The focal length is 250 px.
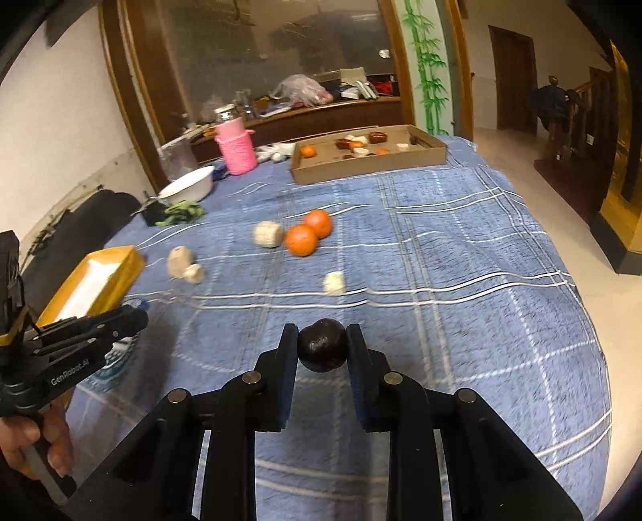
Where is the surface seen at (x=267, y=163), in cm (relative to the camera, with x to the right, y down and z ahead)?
(-13.3, -26.9, 59.0)

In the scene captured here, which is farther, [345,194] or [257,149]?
[257,149]

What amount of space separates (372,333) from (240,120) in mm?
563

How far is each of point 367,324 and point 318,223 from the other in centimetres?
13.4

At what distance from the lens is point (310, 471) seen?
117 mm

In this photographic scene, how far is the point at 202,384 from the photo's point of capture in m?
0.178

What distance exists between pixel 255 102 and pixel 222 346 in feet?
3.733

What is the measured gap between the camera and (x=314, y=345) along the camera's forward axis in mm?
110

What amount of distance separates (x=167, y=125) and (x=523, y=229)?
153.3 cm

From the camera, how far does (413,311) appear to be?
0.193 meters

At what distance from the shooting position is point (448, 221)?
272 mm

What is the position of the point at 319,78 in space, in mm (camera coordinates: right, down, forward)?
(5, -838, 861)

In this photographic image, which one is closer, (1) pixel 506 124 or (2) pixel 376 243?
(2) pixel 376 243

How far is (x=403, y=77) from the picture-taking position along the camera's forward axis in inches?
26.28

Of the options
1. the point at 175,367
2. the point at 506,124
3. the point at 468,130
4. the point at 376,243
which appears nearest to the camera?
the point at 175,367

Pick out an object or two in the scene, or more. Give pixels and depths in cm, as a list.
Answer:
- brown cardboard tray (369, 164): 40.0 cm

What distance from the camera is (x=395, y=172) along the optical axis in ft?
1.305

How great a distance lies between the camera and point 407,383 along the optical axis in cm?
7.0
